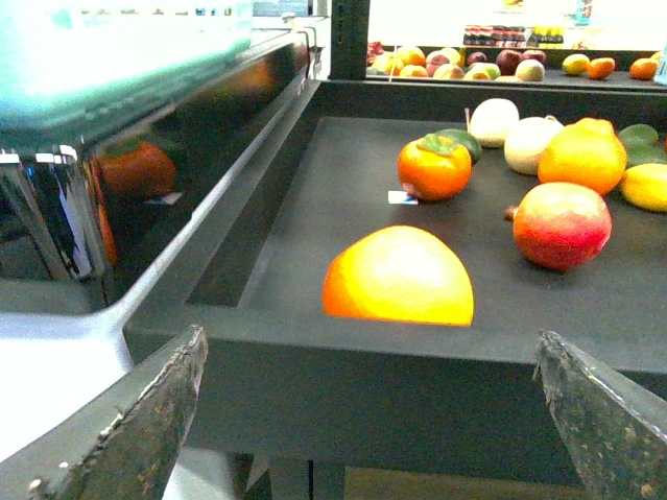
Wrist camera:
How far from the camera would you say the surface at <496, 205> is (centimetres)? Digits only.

49.1

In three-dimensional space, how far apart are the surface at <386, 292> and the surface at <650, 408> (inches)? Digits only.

6.0

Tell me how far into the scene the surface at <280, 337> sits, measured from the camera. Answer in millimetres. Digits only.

183

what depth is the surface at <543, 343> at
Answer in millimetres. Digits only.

98

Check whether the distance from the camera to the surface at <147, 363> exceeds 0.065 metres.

Yes

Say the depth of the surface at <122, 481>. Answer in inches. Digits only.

2.7

